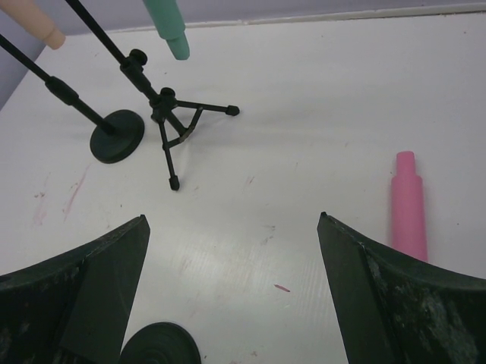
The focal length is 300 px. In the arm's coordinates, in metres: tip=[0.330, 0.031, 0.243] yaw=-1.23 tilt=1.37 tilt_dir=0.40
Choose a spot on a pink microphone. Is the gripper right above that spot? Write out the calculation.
Pink microphone: pixel (408, 238)
Going straight down, the gripper lands at: (300, 289)
Gap right in the picture ≈ 0.120 m
Gap up in the picture ≈ 0.038 m
Picture right, in the arm's axes = (cos(yaw), sin(yaw)) = (cos(-1.23), sin(-1.23)) = (0.334, -0.942)
Picture up, in the arm's axes = (-sin(yaw), cos(yaw)) = (0.942, 0.334)
Move = gap right × picture right + gap up × picture up = 0.120 × (0.334, -0.942) + 0.038 × (0.942, 0.334) = (0.076, -0.100) m
New position = tip + move = (0.330, 0.031) + (0.076, -0.100) = (0.406, -0.069) m
Distance to move = √(0.076² + (-0.100)²) = 0.126 m
Lined up (within 0.02 m)? 0.126 ≥ 0.02, so no
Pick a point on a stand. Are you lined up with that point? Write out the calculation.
Stand: pixel (162, 102)
Going straight down, the gripper lands at: (300, 289)
Gap right in the picture ≈ -0.149 m
Gap up in the picture ≈ 0.236 m
Picture right, in the arm's axes = (cos(yaw), sin(yaw)) = (cos(-1.23), sin(-1.23)) = (0.334, -0.942)
Picture up, in the arm's axes = (-sin(yaw), cos(yaw)) = (0.942, 0.334)
Move = gap right × picture right + gap up × picture up = -0.149 × (0.334, -0.942) + 0.236 × (0.942, 0.334) = (0.173, 0.219) m
New position = tip + move = (0.330, 0.031) + (0.173, 0.219) = (0.503, 0.250) m
Distance to move = √(0.173² + 0.219²) = 0.279 m
Lined up (within 0.02 m)? 0.279 ≥ 0.02, so no
